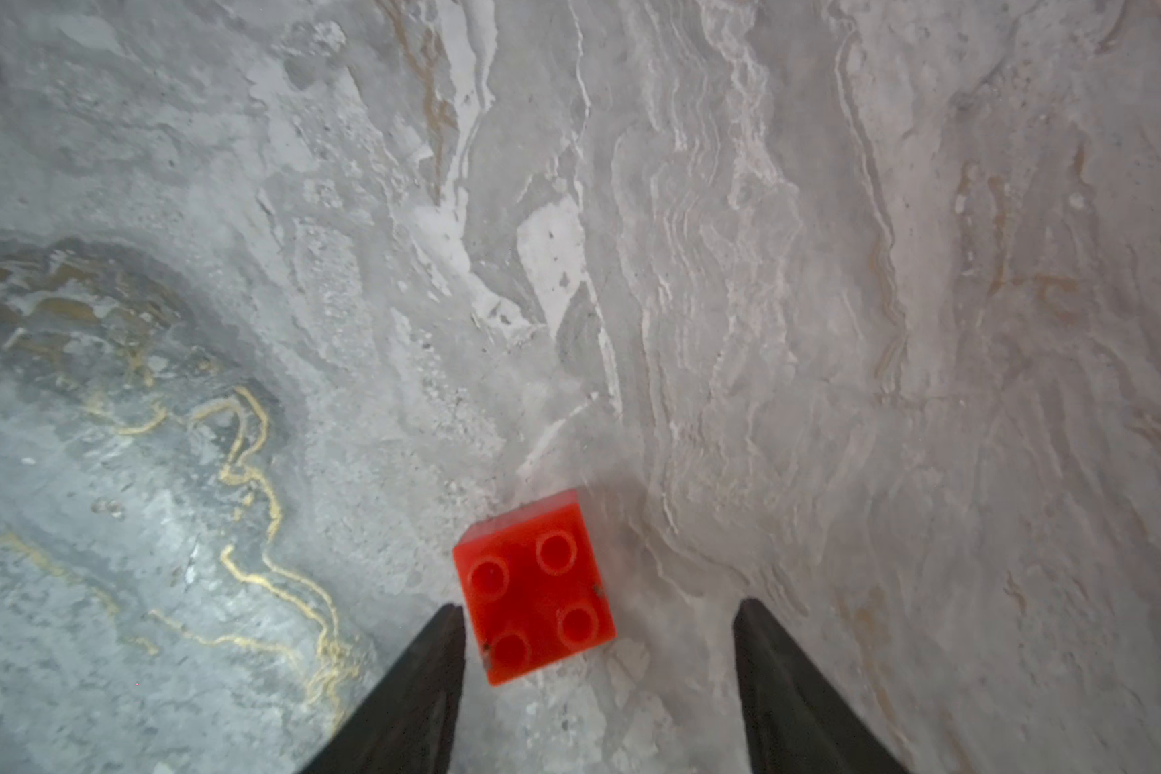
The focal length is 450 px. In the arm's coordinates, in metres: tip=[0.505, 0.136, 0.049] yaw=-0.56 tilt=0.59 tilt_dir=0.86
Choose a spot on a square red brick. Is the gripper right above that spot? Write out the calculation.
Square red brick: at (533, 589)
Spot straight below the gripper: (602, 603)
Error right in the picture ≈ -0.017 m
Error up in the picture ≈ 0.003 m
Picture right, in the arm's axes = (cos(yaw), sin(yaw)) = (cos(-0.56), sin(-0.56)) = (0.847, -0.531)
Picture up, in the arm's axes = (-sin(yaw), cos(yaw)) = (0.531, 0.847)
Move = error right · picture right + error up · picture up = -0.017 · (0.847, -0.531) + 0.003 · (0.531, 0.847) = (-0.013, 0.012) m
New position = tip + move = (0.505, 0.136) + (-0.013, 0.012) = (0.492, 0.148) m
Distance to move = √((-0.013)² + 0.012²) = 0.018 m
Lined up (within 0.02 m)? 0.018 < 0.02, so yes
